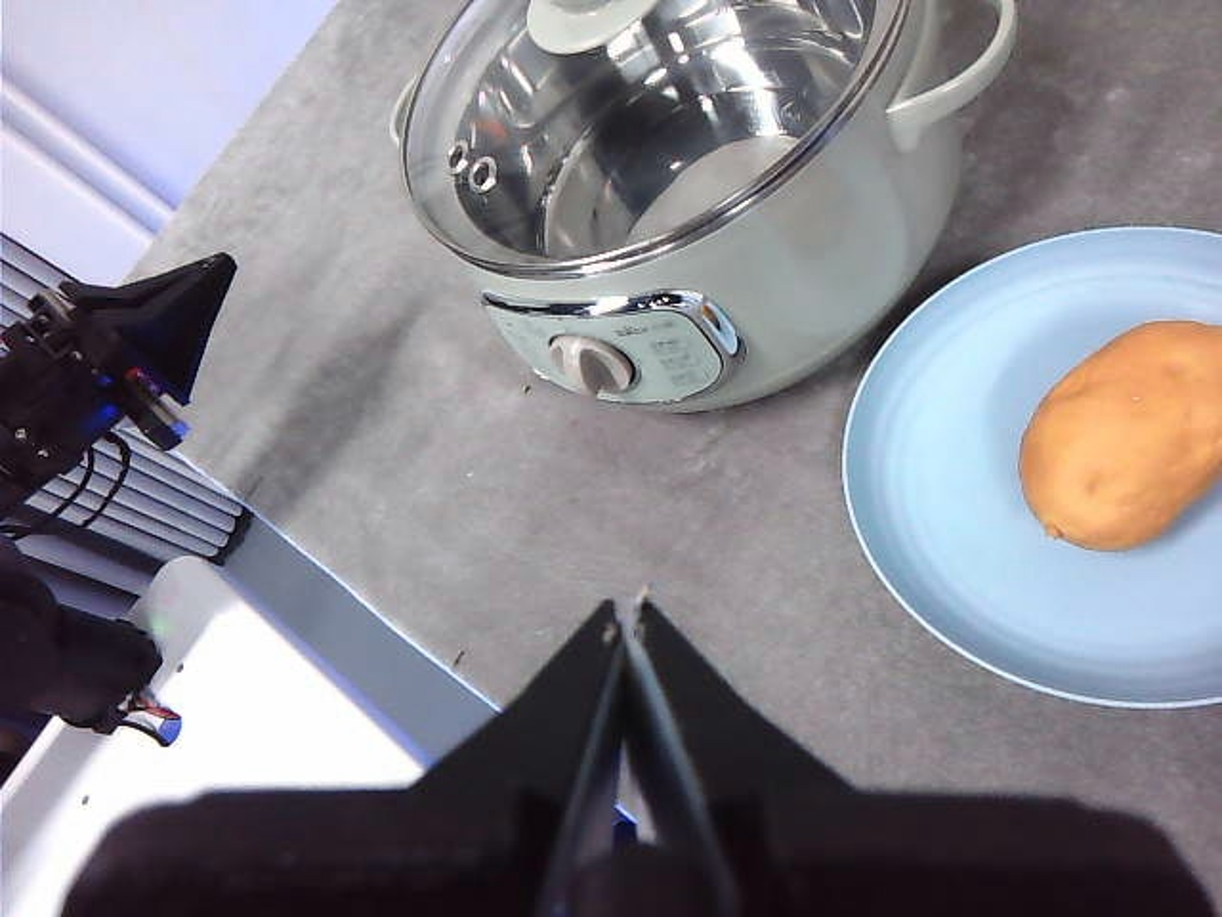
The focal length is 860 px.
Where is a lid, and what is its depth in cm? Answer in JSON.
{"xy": [652, 115], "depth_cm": 47.3}
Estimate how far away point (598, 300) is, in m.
0.35
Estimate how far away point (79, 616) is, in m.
0.52
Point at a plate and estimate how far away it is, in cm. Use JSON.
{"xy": [953, 514], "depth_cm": 36.5}
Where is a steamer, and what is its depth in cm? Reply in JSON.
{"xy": [764, 249], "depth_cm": 33.2}
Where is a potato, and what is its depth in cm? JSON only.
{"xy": [1131, 438], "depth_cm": 29.8}
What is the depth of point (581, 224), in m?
0.47
